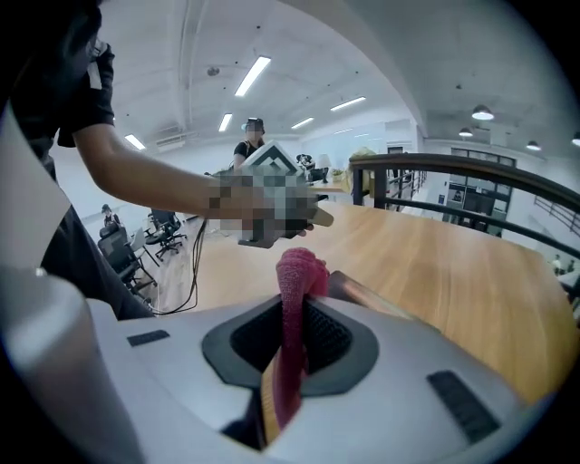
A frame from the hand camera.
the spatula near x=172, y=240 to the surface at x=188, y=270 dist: no spatula visible
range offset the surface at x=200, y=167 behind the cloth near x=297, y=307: 12.9 ft
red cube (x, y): not in frame
